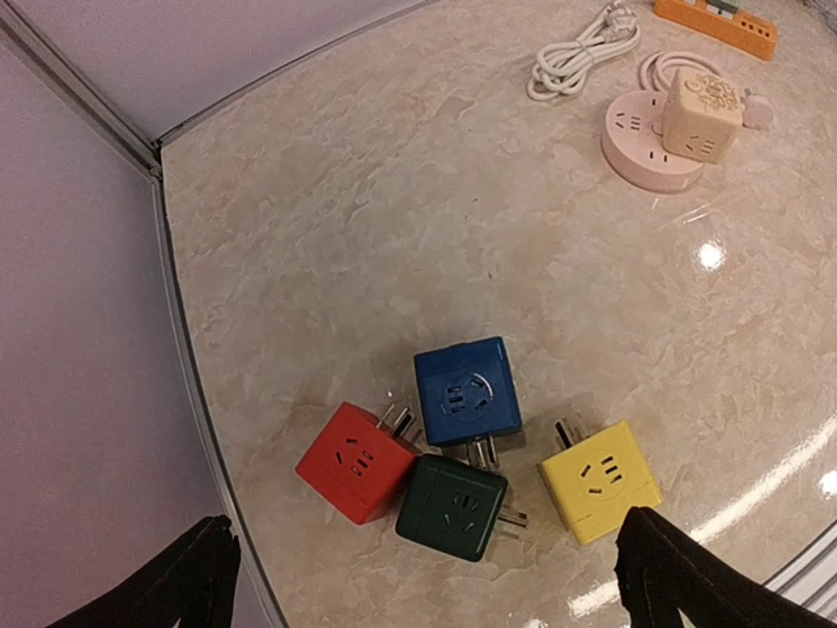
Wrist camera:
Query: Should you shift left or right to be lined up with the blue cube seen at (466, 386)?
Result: Right.
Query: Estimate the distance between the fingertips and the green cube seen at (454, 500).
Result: 18.1 cm.
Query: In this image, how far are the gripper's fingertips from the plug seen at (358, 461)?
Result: 19.4 cm.
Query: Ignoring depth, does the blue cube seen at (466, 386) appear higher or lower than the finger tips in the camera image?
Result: Higher.
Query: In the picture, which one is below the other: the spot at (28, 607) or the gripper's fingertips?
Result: The spot at (28, 607).
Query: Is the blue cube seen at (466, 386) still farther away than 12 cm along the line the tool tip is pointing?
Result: Yep.
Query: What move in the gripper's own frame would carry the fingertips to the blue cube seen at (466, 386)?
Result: Right: 2.8 cm, down: 7.6 cm and forward: 17.1 cm.
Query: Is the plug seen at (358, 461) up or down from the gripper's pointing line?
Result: Down.
